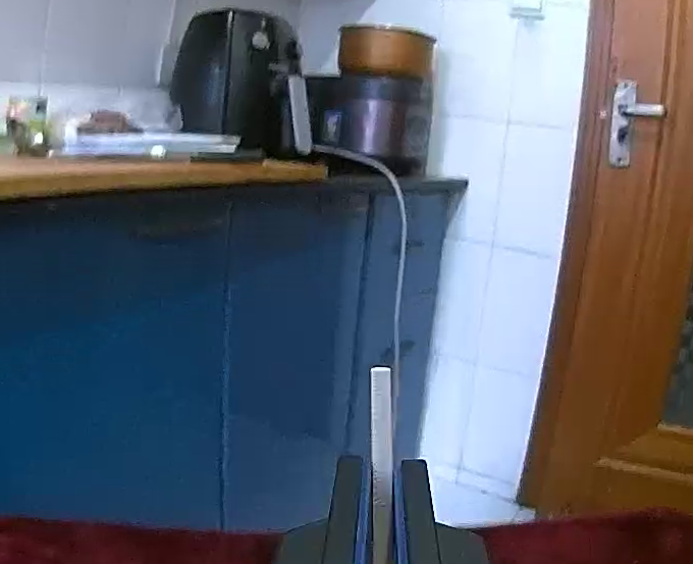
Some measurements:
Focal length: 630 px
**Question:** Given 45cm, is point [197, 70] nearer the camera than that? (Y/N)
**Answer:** N

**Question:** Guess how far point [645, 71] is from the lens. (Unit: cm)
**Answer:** 114.9cm from the camera.

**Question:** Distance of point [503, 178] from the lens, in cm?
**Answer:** Roughly 143.3cm from the viewpoint.

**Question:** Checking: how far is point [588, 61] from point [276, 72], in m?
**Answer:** Estimated: 0.678m.

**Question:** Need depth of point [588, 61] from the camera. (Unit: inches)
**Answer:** Looks like 49.3in.

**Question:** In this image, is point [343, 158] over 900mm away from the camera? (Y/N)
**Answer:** Y

